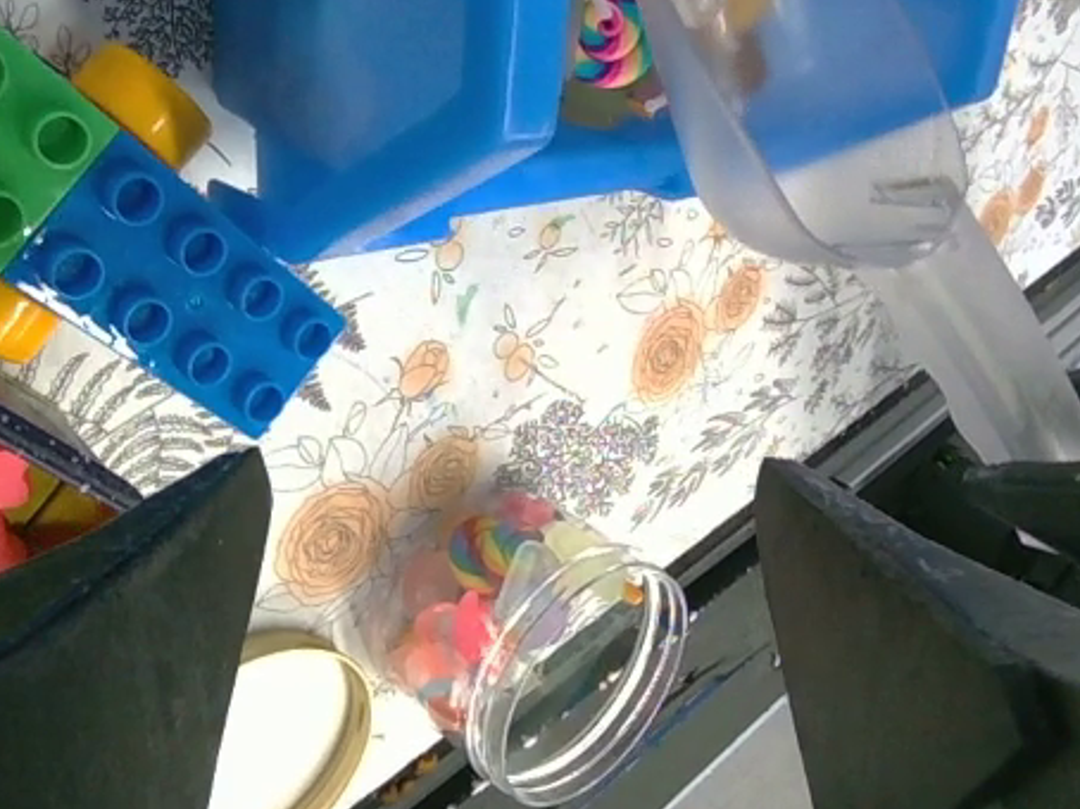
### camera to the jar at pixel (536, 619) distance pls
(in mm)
301 mm

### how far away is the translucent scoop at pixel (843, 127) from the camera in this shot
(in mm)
211 mm

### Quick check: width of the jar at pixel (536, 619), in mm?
99 mm

